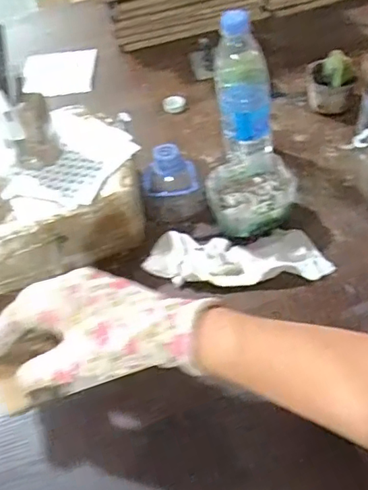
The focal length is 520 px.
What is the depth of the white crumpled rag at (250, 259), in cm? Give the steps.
Endpoints: (141, 267), (334, 264)
Real size ≈ 23.6 cm
Size in the image = sqrt((334 - 141)^2 + (267 - 264)^2) = 193 px
Distance = focal length * real size / size in the image = 520 * 23.6 / 193 = 63.6 cm
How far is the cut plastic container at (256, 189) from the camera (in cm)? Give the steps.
Endpoints: (212, 212), (295, 176)
Real size ≈ 11.6 cm
Size in the image = sqrt((295 - 212)^2 + (212 - 176)^2) = 90 px
Distance = focal length * real size / size in the image = 520 * 11.6 / 90 = 67.0 cm
